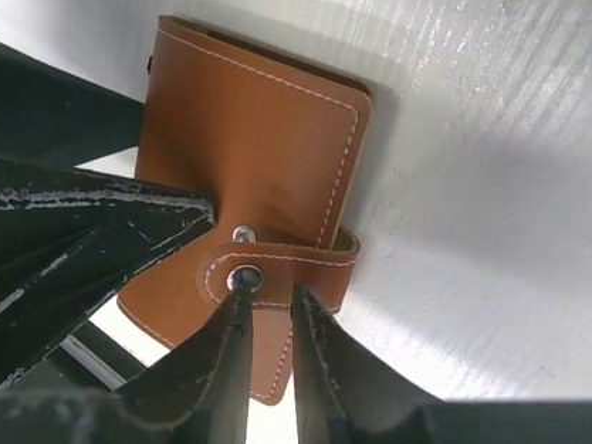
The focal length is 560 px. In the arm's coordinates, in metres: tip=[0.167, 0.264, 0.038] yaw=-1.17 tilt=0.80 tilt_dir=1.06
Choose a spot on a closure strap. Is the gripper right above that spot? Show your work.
Closure strap: pixel (311, 271)
Going straight down, the gripper lands at: (299, 268)
Gap right in the picture: about 0.003 m
Gap up in the picture: about -0.001 m
Picture right, in the arm's axes = (cos(yaw), sin(yaw)) = (cos(-1.17), sin(-1.17)) = (0.390, -0.921)
Picture up, in the arm's axes = (-sin(yaw), cos(yaw)) = (0.921, 0.390)
Move = gap right * picture right + gap up * picture up = 0.003 * (0.390, -0.921) + (-0.001) * (0.921, 0.390) = (0.000, -0.003) m
New position = tip + move = (0.167, 0.264) + (0.000, -0.003) = (0.167, 0.261) m
Distance to move = sqrt(0.000^2 + (-0.003)^2) = 0.003 m
Lined up (within 0.02 m)? 0.003 < 0.02, so yes
